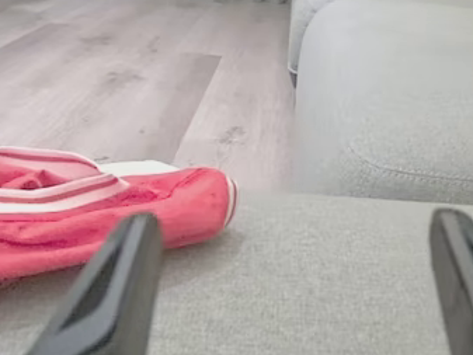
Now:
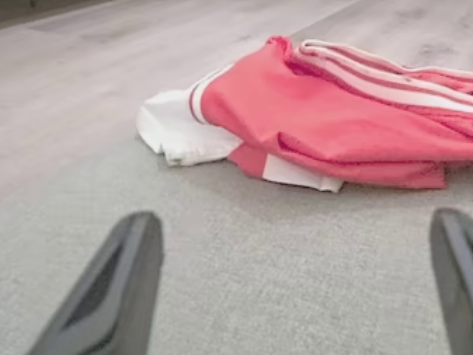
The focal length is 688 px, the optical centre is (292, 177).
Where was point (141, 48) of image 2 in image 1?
out of view
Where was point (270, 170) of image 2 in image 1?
out of view
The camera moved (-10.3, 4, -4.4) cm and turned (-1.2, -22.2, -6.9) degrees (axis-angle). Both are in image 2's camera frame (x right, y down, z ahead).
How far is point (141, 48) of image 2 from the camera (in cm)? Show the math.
Match in image 1: out of view, so can't triangulate
Depth by eye ≈ 198.6 cm
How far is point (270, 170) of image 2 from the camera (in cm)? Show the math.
Match in image 1: out of view, so can't triangulate
Depth by eye ≈ 37.6 cm
